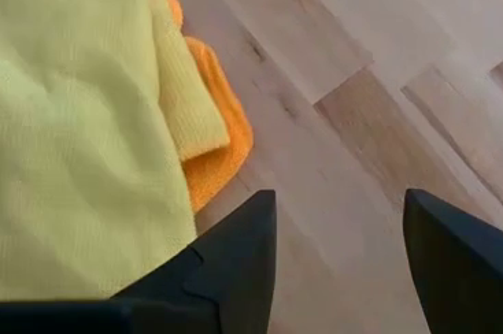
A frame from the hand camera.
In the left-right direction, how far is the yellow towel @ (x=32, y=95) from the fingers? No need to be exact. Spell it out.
four inches left
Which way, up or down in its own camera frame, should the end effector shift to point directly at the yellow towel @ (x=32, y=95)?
up
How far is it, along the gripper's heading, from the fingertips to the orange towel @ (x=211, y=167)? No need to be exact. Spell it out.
three inches
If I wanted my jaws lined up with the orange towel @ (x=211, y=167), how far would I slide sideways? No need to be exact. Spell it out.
two inches left
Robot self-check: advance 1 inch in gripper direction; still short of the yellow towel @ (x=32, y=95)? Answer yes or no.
yes
